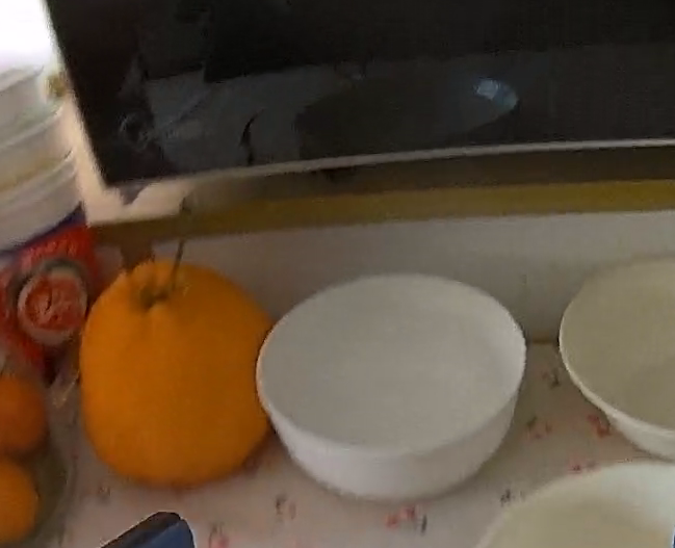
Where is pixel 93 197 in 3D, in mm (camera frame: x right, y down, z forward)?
(-139, -45, 424)

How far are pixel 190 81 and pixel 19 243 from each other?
0.122m

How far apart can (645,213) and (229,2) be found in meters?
0.207

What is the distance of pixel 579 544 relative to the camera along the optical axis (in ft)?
0.810

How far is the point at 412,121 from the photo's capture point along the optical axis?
0.989 ft

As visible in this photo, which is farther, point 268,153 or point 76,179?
point 76,179

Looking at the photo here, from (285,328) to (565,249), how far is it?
13.7 centimetres

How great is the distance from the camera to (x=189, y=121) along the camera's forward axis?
32.1 centimetres

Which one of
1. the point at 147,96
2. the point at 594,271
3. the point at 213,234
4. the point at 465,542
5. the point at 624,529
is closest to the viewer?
the point at 624,529

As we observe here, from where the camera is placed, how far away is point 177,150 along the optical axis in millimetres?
330

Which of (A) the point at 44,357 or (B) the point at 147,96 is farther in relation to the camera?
(A) the point at 44,357

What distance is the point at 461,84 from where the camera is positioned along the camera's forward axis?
0.949ft

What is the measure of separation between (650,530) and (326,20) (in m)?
0.223

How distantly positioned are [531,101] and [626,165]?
0.087 meters

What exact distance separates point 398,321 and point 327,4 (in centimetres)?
14.6

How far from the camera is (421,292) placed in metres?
0.353

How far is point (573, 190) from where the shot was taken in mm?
346

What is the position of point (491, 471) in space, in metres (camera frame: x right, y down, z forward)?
(0.064, 0.083, 0.314)

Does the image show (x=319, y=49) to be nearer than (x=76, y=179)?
Yes

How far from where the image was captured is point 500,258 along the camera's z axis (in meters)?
0.371

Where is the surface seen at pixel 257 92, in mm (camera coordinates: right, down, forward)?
(-33, -74, 309)

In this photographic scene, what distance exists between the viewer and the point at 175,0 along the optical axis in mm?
294

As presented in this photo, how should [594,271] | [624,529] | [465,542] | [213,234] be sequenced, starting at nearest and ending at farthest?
[624,529] < [465,542] < [594,271] < [213,234]
